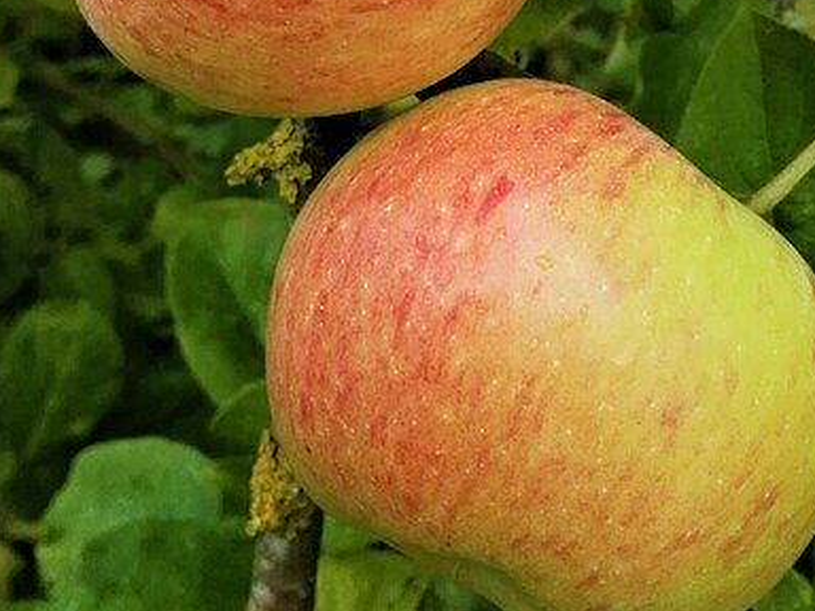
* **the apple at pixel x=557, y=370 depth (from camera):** 9.9 inches
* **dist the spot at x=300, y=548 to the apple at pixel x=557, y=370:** 2.6 inches
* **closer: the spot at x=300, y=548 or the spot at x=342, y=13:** The spot at x=342, y=13
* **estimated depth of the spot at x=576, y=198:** 10.1 inches
